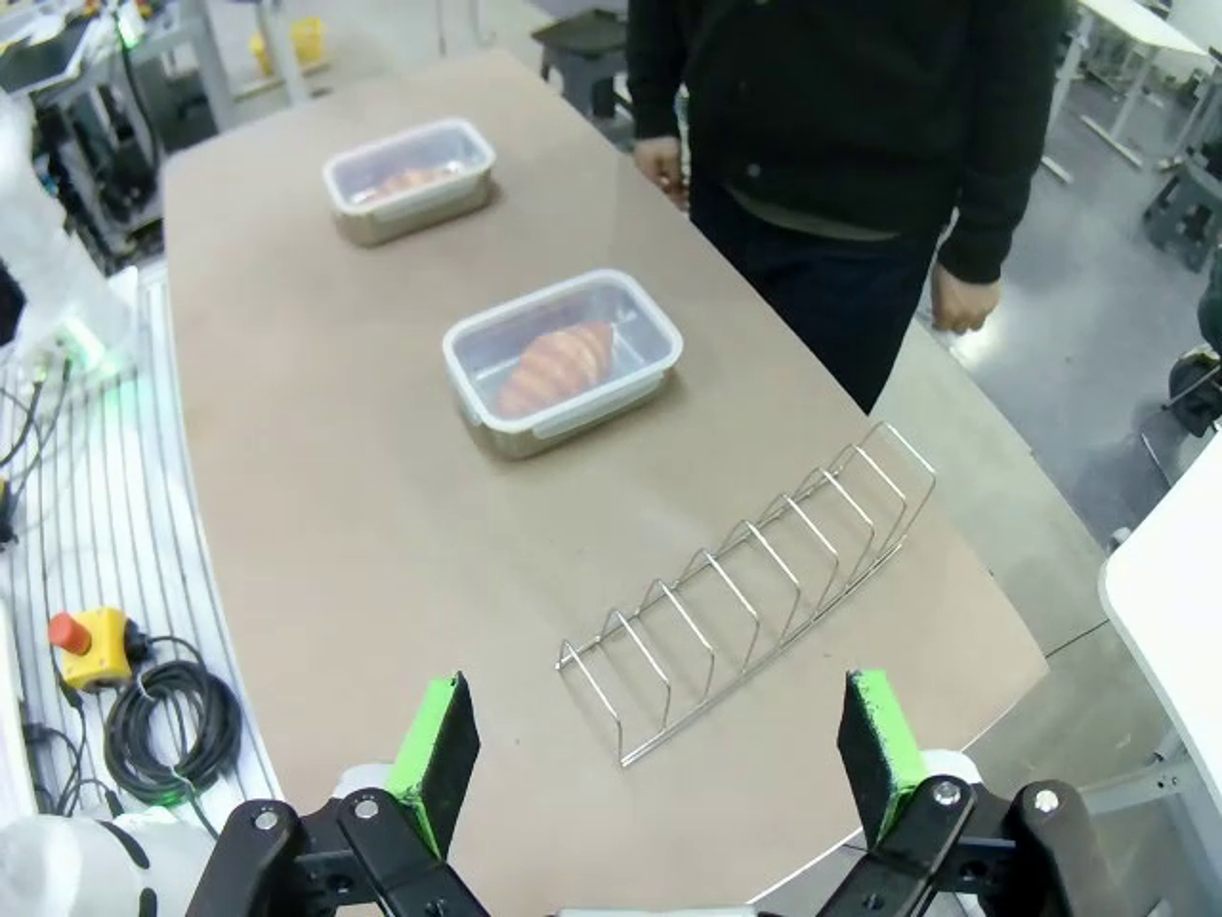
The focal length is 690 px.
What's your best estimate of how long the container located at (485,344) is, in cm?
It measures roughly 19.8 cm.
